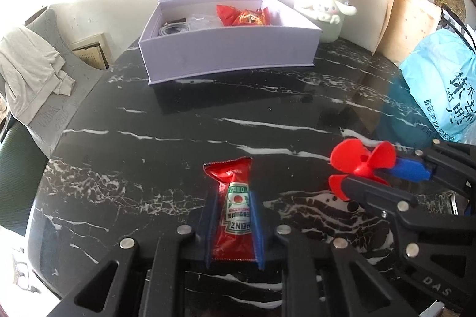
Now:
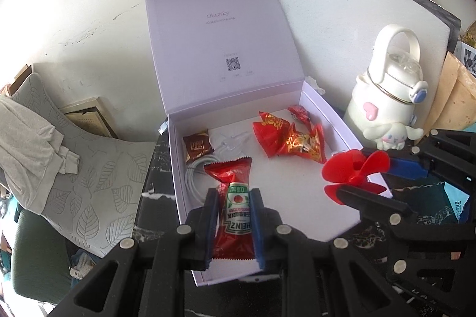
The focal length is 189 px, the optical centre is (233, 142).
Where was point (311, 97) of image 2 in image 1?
[267, 2]
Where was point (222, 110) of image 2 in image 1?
[198, 5]
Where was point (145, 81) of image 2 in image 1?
[146, 17]
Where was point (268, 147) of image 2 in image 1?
[225, 20]
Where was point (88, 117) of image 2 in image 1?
[90, 52]
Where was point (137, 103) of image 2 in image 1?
[135, 38]
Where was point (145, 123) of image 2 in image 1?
hidden
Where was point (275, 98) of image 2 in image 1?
[239, 2]
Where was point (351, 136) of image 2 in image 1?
[290, 9]
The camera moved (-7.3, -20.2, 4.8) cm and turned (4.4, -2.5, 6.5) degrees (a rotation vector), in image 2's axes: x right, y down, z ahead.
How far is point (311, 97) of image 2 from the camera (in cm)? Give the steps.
In image 1: (267, 2)
Lens distortion: too large to triangulate
Depth by eye: about 27.7 cm
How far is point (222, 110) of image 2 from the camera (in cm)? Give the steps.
In image 1: (198, 5)
Lens distortion: too large to triangulate
Depth by eye: about 28.4 cm
